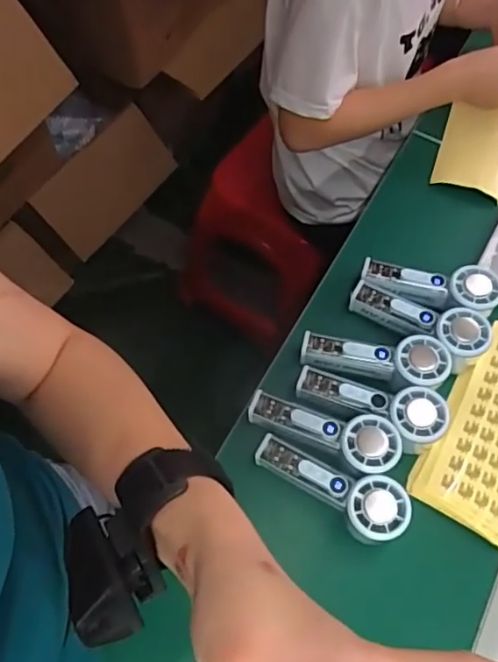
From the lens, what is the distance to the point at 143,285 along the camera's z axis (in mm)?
1472

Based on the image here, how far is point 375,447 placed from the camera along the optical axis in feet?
1.833

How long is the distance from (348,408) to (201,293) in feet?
2.777

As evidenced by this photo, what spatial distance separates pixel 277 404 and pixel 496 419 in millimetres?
234

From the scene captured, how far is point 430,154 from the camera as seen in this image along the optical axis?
31.57 inches

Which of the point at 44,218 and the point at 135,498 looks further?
the point at 44,218

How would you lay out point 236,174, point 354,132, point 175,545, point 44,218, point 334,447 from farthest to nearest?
point 44,218, point 236,174, point 354,132, point 334,447, point 175,545

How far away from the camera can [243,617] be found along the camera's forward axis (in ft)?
0.680

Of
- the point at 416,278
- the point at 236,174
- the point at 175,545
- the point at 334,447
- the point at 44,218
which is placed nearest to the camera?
the point at 175,545

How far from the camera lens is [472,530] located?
0.577 metres

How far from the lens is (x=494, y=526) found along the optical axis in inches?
22.37

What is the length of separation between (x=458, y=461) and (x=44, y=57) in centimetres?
82.7

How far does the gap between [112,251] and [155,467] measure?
1.366 m

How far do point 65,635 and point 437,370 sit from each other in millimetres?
417

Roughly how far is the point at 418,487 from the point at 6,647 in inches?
16.31

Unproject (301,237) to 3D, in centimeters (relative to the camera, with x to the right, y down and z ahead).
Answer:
(9.7, -17.5, 107.2)

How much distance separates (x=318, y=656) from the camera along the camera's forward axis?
0.204 m

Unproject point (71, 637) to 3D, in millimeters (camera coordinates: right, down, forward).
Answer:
(-125, 216, 404)

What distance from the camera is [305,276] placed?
117.7 cm

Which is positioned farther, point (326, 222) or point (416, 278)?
point (326, 222)

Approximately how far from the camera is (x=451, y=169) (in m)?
0.773

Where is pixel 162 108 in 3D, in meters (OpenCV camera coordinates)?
(-0.247, -0.637, 1.633)

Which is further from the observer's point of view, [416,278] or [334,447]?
[416,278]
